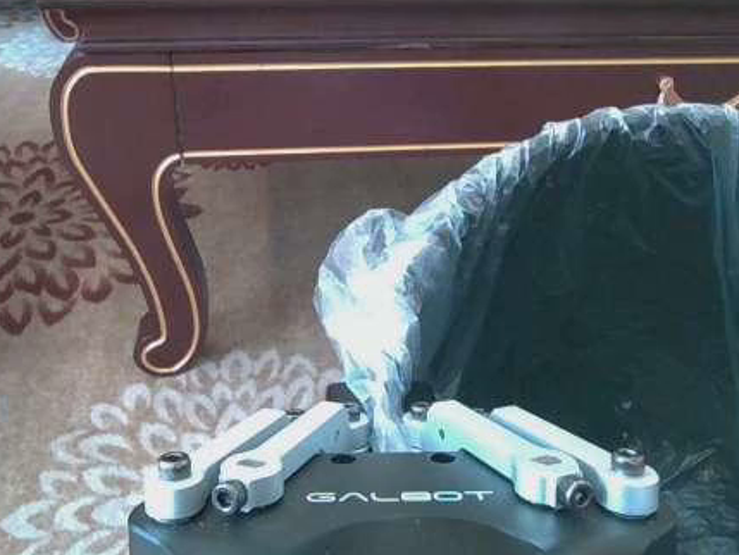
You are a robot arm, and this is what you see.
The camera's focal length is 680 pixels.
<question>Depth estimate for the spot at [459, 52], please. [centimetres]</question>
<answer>66.1</answer>
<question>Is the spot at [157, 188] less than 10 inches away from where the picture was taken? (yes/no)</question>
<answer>No.</answer>
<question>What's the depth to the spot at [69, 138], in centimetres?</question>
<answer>65.4</answer>
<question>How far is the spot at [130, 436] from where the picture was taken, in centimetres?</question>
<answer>79.6</answer>
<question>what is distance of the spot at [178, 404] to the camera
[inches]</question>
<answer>33.1</answer>
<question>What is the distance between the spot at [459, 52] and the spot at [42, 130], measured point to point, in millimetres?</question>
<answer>1052</answer>
